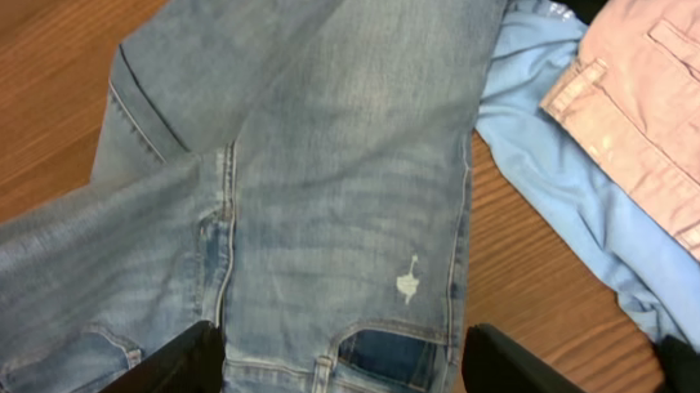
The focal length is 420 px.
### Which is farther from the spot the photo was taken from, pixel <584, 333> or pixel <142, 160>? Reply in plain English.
Seen from the camera, of pixel <584, 333> and pixel <142, 160> the further one is pixel <142, 160>.

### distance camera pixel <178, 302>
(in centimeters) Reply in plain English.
Pixel <178, 302> is at a depth of 37.6 cm.

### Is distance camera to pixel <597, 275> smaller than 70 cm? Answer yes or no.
Yes.

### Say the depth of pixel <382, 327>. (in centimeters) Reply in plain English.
The camera's distance to pixel <382, 327> comes out to 35.7 cm.

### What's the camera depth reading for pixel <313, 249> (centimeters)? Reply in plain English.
The range from the camera to pixel <313, 249> is 37.5 cm.

